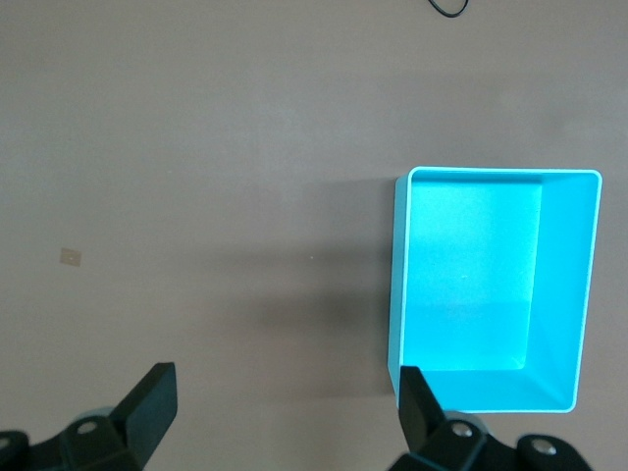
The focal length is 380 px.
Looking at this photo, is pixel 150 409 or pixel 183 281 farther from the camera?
pixel 183 281

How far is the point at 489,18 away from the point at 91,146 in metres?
0.592

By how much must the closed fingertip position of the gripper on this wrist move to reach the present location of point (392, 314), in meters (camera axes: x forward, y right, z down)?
(0.389, 0.121, 0.053)

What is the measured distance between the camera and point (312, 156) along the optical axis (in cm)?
54.8

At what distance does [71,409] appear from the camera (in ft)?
1.920

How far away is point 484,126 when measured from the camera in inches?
21.65

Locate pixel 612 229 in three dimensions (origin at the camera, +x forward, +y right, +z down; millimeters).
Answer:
(574, 452, -12)

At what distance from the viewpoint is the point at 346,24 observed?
0.526 m

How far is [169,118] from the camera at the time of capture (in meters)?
0.535

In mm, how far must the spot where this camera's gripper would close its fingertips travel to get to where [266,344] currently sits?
436

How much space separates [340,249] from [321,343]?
149 millimetres

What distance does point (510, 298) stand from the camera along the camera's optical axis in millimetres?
583

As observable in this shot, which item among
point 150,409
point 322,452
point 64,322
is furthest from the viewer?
point 322,452

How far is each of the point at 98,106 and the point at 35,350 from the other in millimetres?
379

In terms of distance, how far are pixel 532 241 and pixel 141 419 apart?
595 mm

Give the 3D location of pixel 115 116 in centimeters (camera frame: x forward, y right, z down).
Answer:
(53.2, -28.4, -17.1)

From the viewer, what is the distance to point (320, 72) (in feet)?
1.749

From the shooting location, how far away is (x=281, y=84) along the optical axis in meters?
0.534

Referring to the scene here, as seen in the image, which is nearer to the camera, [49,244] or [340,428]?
[49,244]

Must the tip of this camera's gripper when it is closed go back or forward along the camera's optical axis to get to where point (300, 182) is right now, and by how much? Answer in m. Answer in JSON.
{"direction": "forward", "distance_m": 0.388}

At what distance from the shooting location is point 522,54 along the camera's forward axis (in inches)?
21.19

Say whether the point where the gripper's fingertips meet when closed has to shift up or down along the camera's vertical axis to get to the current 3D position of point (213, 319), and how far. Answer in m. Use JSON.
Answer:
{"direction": "down", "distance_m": 0.065}

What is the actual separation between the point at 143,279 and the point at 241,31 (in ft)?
1.253

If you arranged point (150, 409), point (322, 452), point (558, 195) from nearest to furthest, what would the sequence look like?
point (150, 409) → point (558, 195) → point (322, 452)

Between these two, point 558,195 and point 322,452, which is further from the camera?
point 322,452

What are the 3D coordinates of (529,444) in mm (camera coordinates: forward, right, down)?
(98, 55, 54)

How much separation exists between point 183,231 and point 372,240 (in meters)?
0.279
